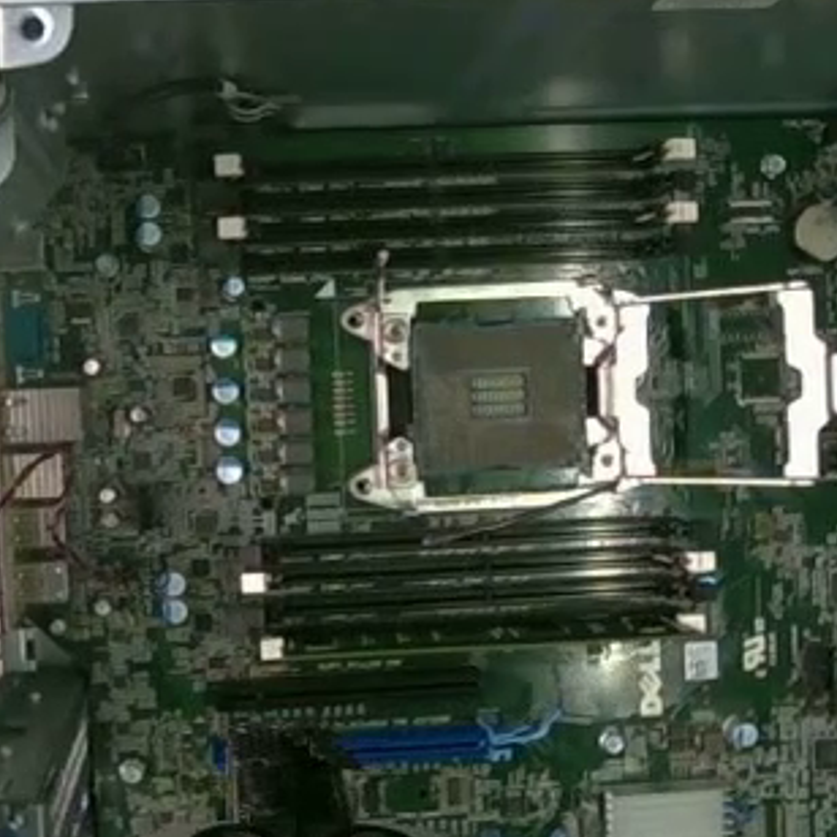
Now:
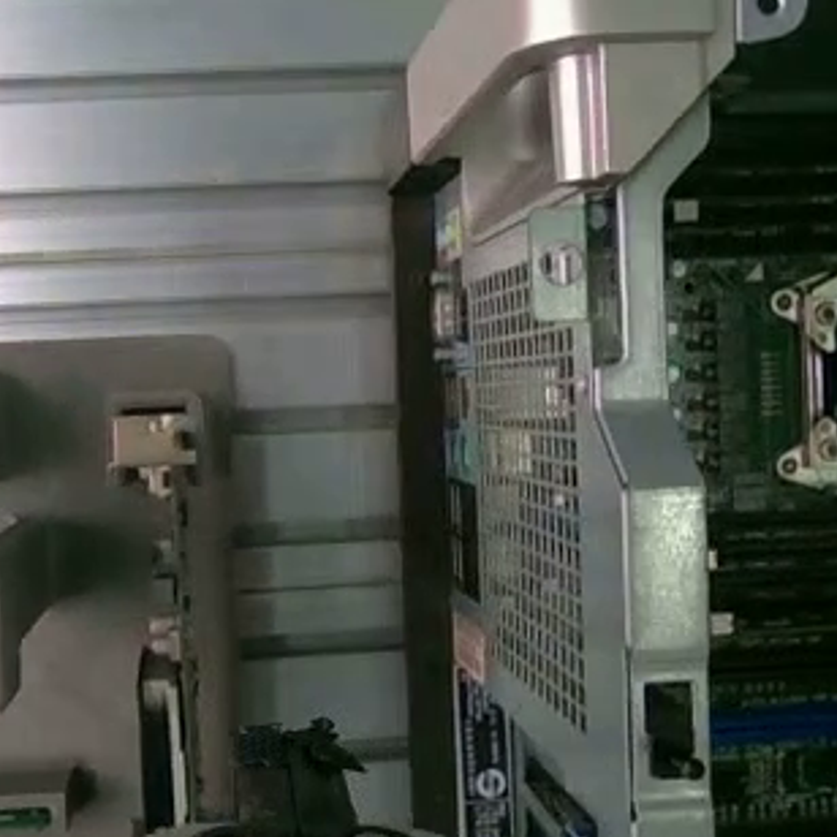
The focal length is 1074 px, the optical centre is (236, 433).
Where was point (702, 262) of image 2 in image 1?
[274, 279]
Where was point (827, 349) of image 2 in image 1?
[400, 367]
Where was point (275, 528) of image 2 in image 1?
out of view
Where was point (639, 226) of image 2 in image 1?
out of view
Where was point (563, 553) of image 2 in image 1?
out of view
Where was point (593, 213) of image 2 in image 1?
out of view
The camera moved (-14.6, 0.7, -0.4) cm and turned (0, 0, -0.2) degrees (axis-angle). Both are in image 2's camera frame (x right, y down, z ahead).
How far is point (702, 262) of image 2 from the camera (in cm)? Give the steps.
Match in image 1: (274, 279)
Lens distortion: small
Without the rotation = (274, 279) rotated by (0, 0, 0.2) degrees = (275, 279)
Shift in x = 275 − 702 = -427 px
Pixels from centre = 275 − 236 = 39 px
Depth = (focal length × move right − pixels from centre × move ahead) ÷ shift = (1074 × (-14.6) − 39 × (-0.4)) ÷ (-427) = (-15680.4 − (-15.6)) ÷ (-427) = -15664.8 ÷ (-427) = 36.7 cm
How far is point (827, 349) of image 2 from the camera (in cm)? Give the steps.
Match in image 1: (400, 367)
Lens distortion: small
Without the rotation = (400, 367) rotated by (0, 0, 0.2) degrees = (400, 368)
Shift in x = 400 − 827 = -427 px
Pixels from centre = 400 − 236 = 164 px
Depth = (focal length × move right − pixels from centre × move ahead) ÷ shift = (1074 × (-14.6) − 164 × (-0.4)) ÷ (-427) = (-15680.4 − (-65.6)) ÷ (-427) = -15614.8 ÷ (-427) = 36.6 cm
